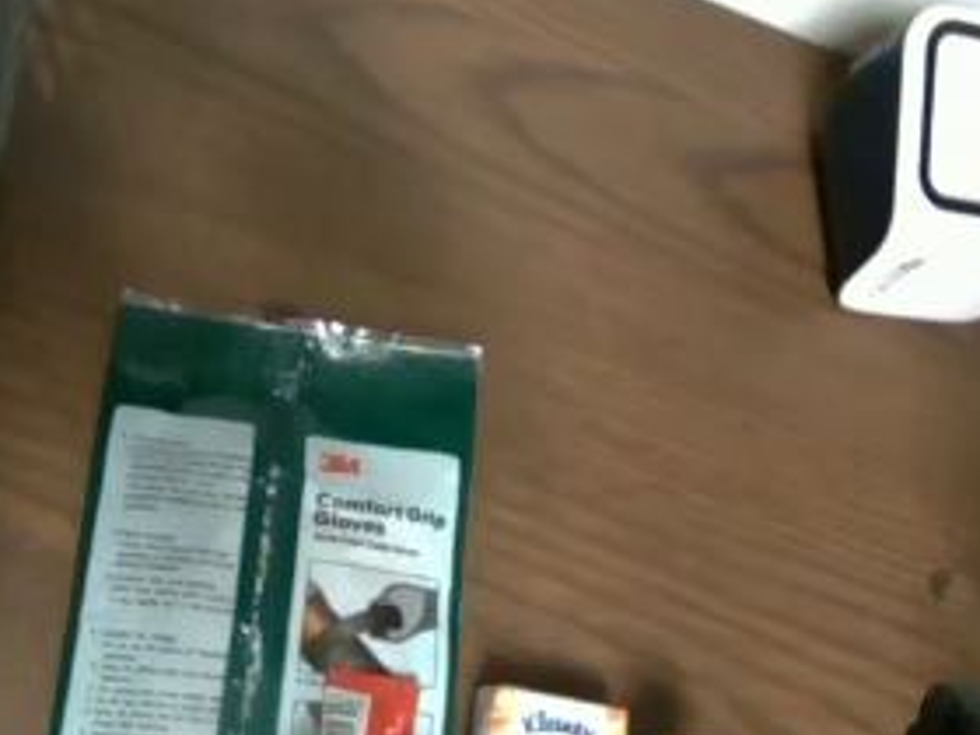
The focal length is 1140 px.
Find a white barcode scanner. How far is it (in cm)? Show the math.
Location: (946, 117)
Endpoints: (941, 8), (941, 320)
Size in the image = 320 - 8 = 312 px
Actual size ≈ 14.1 cm
Distance from the camera = focal length · actual size / size in the image = 1140 · 14.1 / 312 = 51.5 cm
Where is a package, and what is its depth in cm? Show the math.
Location: (285, 432)
Endpoints: (71, 631), (453, 679)
Size in the image = √((453 - 71)² + (679 - 631)²) = 385 px
Actual size ≈ 13.3 cm
Distance from the camera = focal length · actual size / size in the image = 1140 · 13.3 / 385 = 39.4 cm
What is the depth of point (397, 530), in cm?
42.0
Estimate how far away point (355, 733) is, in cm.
38.6
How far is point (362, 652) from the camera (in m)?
0.398
